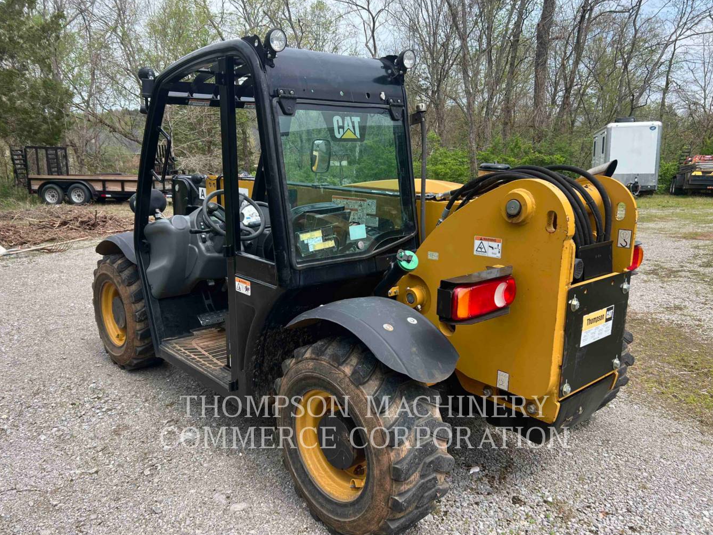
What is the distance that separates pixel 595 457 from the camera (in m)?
3.06

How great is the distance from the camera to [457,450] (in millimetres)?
3093

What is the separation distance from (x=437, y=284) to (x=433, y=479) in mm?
880

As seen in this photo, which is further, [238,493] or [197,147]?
[197,147]

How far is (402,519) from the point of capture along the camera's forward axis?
7.06 feet

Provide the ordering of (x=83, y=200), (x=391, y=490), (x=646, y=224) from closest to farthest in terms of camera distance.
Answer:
(x=391, y=490) → (x=646, y=224) → (x=83, y=200)

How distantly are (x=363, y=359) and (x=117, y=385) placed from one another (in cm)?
267

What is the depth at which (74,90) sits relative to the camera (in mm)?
20071

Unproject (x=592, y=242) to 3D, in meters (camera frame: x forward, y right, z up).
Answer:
(2.37, 1.07, 0.11)

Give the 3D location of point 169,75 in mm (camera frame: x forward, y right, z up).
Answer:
(3091, -1121, 1144)

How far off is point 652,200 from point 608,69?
28.5ft

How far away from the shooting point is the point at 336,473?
2531 millimetres

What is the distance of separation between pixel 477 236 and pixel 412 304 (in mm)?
516

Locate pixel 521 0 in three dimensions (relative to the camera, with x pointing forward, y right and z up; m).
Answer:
(17.34, 5.47, 8.84)

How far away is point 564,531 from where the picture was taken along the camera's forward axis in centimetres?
245

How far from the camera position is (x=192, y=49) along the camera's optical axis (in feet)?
66.5

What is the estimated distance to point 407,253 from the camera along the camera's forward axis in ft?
8.25

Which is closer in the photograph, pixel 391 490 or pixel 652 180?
pixel 391 490

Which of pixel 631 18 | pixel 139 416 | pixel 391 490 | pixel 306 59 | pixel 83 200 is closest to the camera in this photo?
pixel 391 490

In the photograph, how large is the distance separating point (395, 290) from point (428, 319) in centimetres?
26

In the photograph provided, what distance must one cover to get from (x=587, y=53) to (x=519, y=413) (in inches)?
958

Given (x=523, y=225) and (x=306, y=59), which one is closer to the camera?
(x=523, y=225)

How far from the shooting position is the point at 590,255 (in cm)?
230
